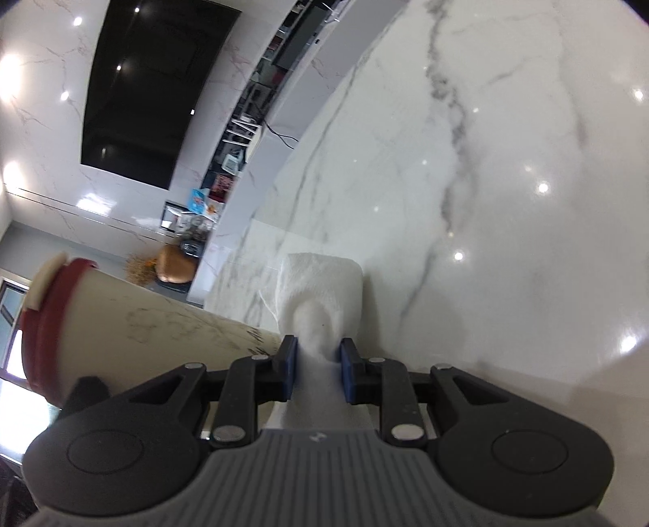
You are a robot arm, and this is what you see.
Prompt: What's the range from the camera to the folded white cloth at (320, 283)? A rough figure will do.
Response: Roughly 138 millimeters from the viewpoint.

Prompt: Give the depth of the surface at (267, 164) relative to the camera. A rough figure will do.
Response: The surface at (267, 164) sits about 1397 millimeters away.

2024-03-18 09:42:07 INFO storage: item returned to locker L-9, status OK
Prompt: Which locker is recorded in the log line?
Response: Locker L-9

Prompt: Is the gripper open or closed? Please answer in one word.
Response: Closed

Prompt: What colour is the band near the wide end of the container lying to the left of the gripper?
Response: The band is dark red.

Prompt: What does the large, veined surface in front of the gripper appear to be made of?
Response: The surface appears to be made of polished marble or a similar stone.

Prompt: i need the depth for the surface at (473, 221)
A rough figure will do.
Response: Roughly 118 millimeters.

